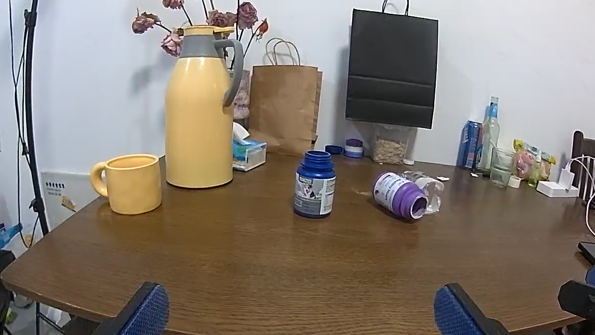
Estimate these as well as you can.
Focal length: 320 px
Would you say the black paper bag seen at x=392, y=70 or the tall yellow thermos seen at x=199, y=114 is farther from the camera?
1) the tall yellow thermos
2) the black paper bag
2
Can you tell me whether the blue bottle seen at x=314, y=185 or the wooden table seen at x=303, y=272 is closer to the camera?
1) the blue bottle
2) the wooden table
2
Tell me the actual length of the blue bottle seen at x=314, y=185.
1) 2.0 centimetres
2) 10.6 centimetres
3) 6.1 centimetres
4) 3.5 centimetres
2
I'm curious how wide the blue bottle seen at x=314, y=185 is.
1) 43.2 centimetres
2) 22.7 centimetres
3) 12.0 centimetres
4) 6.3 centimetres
4
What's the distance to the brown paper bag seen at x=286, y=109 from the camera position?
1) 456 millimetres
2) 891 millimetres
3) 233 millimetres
2
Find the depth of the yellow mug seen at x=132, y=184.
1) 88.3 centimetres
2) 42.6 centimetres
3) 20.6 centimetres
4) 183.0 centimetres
2
